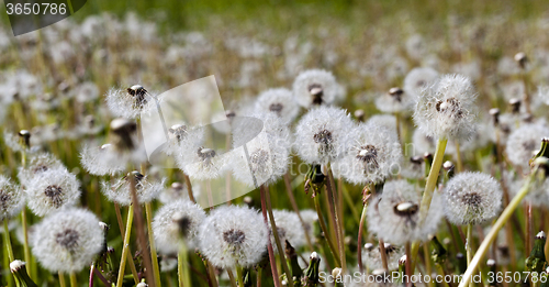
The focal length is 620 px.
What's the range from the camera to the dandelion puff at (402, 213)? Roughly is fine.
0.35 m from the camera.
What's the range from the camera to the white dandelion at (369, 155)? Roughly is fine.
0.41 m from the camera.
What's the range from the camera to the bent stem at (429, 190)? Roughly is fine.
0.37 m from the camera.
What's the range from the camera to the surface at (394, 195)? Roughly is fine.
0.36 m from the camera.
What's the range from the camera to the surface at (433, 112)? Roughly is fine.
0.40 m from the camera.
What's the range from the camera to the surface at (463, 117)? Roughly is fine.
0.39 m from the camera.
